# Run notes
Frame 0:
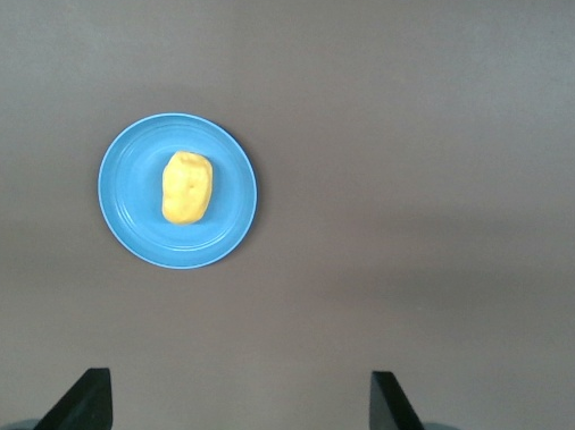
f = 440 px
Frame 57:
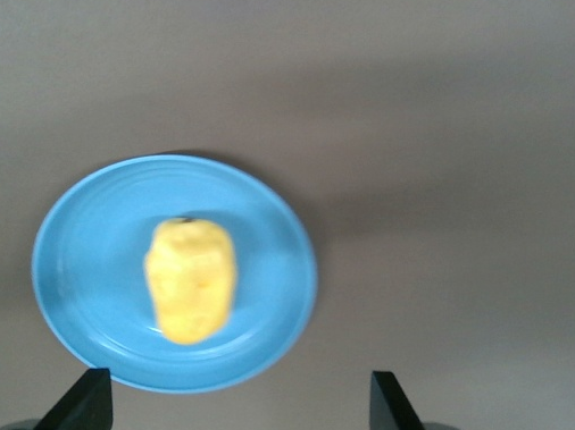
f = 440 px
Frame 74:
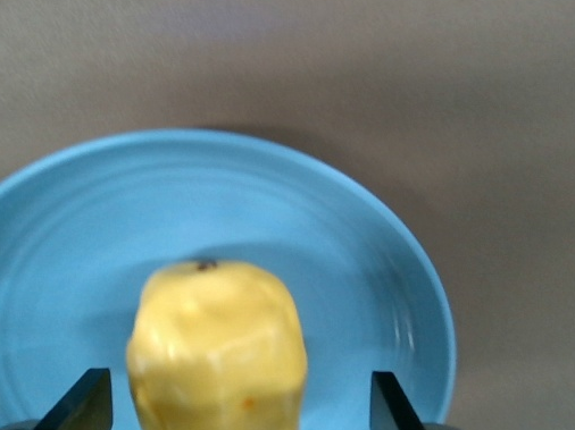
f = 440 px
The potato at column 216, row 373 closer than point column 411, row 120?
Yes.
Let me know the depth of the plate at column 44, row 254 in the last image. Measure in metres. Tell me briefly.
Maybe 0.159 m.
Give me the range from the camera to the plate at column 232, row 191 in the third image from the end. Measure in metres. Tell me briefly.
Roughly 0.567 m.
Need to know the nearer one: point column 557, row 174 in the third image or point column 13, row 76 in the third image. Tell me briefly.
Point column 13, row 76 in the third image.
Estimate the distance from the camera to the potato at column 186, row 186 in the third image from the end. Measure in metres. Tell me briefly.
Maybe 0.518 m.
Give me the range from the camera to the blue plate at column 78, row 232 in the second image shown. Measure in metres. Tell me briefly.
Maybe 0.307 m.
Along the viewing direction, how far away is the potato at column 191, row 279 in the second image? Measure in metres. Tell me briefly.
0.281 m or so.
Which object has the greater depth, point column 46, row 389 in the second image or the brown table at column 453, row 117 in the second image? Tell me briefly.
Point column 46, row 389 in the second image, I'd say.
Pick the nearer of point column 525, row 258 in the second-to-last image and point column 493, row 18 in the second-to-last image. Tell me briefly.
Should be point column 493, row 18 in the second-to-last image.
